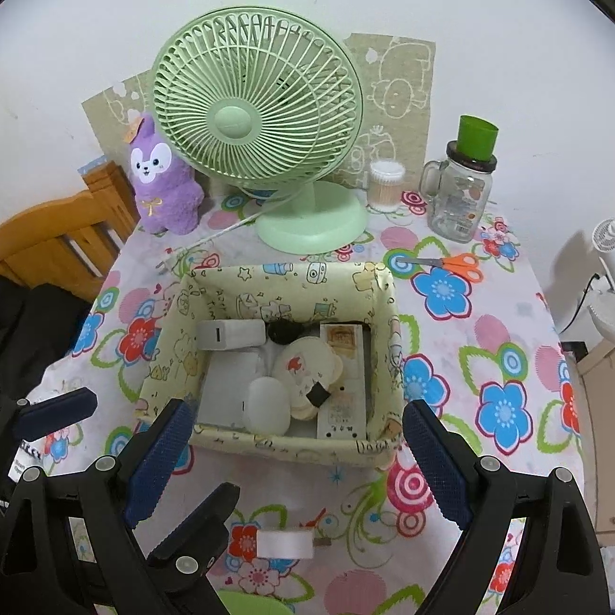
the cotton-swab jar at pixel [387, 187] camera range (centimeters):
39.1
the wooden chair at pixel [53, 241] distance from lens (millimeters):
563
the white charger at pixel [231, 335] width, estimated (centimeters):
2.9
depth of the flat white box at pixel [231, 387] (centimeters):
26.2
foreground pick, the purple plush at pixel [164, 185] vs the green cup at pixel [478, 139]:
green cup
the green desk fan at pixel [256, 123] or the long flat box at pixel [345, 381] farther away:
long flat box
